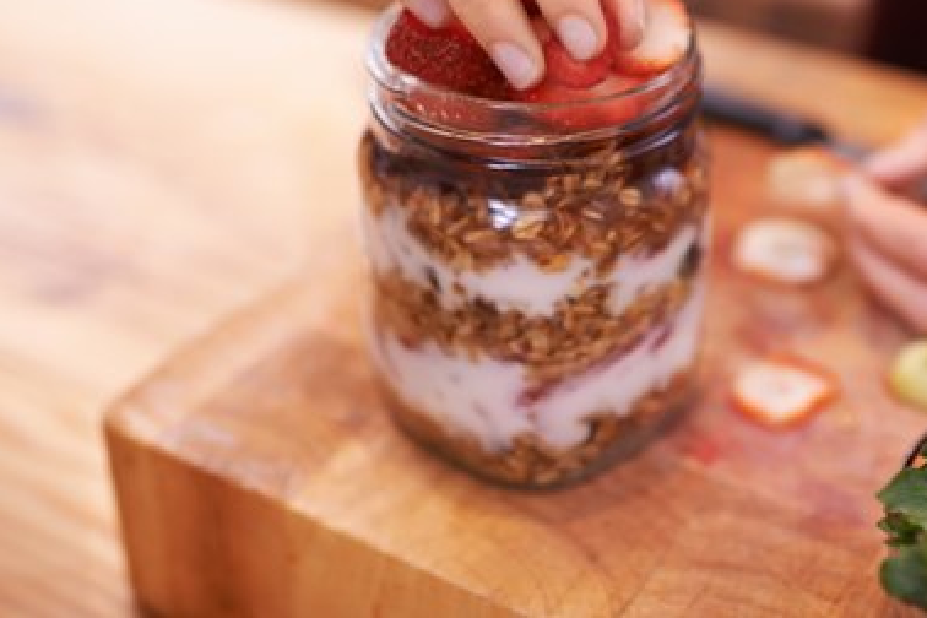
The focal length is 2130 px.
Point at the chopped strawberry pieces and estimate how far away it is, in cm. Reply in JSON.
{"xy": [783, 391], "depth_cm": 51.8}
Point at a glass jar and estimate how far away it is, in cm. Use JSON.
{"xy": [535, 268], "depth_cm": 45.3}
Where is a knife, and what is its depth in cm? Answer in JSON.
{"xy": [812, 136], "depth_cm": 63.4}
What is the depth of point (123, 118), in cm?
67.3
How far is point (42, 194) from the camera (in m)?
0.633
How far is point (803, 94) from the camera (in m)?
0.679
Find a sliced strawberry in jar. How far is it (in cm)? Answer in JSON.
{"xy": [442, 57], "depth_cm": 46.2}
